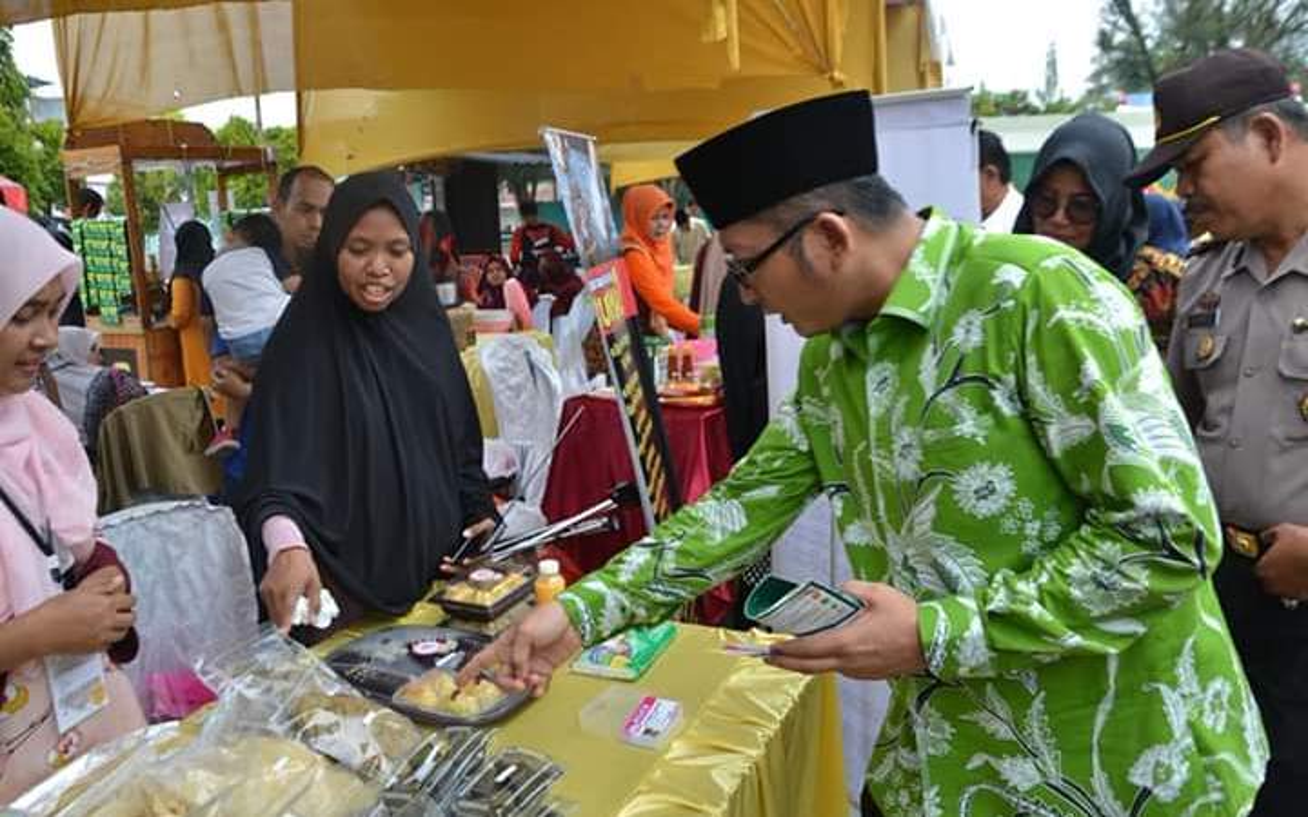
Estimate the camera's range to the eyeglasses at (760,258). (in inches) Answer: 56.9 in
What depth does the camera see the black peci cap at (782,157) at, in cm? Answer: 140.8 cm
